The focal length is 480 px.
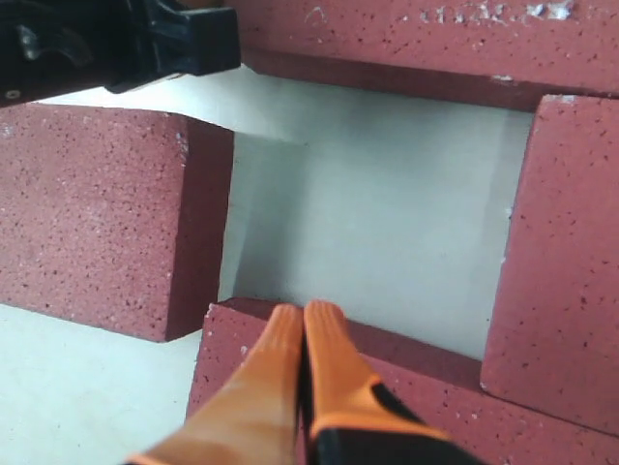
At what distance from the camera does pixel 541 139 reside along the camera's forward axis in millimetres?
183

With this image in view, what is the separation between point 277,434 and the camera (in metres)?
0.065

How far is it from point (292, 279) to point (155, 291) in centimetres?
7.4

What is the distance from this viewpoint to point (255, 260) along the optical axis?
27.9cm

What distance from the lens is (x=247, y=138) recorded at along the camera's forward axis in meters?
0.284

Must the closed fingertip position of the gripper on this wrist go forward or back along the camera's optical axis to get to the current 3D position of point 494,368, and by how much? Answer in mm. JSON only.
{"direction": "forward", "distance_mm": 66}

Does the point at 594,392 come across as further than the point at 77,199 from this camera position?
No

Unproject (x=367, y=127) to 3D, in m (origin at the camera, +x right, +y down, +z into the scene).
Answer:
(0.032, -0.046, 0.258)

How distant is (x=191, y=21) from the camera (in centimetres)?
16.7

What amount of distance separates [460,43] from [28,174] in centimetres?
24.2

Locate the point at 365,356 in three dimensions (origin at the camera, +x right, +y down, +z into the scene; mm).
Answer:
(24, 61, 204)

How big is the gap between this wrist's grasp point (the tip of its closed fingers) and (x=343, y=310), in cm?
14.2

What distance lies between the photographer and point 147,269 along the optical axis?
24.7cm

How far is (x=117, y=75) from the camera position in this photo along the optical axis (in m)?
0.185

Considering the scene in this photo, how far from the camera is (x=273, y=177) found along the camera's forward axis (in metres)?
0.277

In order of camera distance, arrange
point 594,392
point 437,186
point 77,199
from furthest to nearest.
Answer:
1. point 77,199
2. point 437,186
3. point 594,392

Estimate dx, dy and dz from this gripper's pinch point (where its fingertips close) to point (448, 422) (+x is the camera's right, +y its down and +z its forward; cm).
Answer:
(5.6, 5.1, 6.9)

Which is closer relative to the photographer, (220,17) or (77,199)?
(220,17)

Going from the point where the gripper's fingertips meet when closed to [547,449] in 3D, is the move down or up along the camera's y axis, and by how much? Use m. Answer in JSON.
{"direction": "down", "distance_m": 0.055}

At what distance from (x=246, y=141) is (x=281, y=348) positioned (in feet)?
0.677

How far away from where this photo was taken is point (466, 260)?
0.237 meters

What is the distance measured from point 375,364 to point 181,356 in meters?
0.144

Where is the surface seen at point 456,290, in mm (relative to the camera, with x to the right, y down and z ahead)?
(74, 39, 239)

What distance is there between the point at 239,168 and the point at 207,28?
120mm

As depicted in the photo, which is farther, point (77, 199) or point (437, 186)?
point (77, 199)

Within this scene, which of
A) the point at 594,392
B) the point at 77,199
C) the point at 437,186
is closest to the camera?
the point at 594,392

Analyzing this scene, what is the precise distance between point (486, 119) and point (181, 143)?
152 millimetres
